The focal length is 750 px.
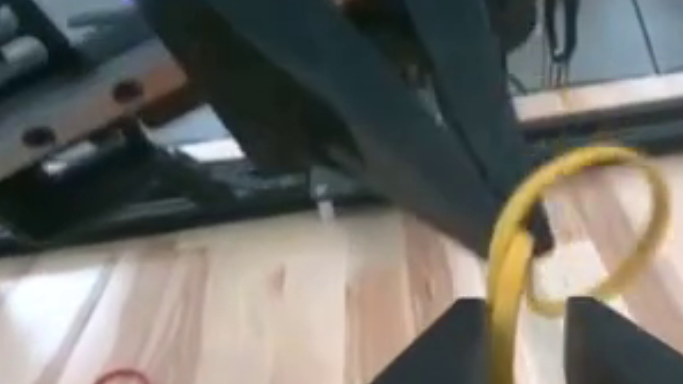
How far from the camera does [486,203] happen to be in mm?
113

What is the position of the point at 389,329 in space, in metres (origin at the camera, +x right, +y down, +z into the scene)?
(0.031, 0.086, 0.467)

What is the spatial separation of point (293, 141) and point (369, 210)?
45.0 cm

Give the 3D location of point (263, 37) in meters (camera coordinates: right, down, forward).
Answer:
(-0.013, -0.027, 0.133)

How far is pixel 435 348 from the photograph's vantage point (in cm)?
8.6

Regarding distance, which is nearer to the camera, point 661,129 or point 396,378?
point 396,378

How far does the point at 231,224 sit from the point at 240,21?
0.499m

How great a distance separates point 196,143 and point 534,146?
0.986 feet

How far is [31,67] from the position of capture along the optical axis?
163mm

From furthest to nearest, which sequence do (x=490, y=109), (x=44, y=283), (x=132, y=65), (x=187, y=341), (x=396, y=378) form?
(x=44, y=283), (x=187, y=341), (x=132, y=65), (x=490, y=109), (x=396, y=378)

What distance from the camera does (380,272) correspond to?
52.3cm

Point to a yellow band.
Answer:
[596,217]

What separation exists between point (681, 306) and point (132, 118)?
36.7 centimetres

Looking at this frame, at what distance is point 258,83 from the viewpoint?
0.478 feet

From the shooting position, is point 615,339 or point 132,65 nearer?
point 615,339

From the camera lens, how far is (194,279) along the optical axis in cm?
56.3

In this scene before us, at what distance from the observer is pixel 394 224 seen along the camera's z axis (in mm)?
577

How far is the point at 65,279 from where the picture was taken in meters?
0.597
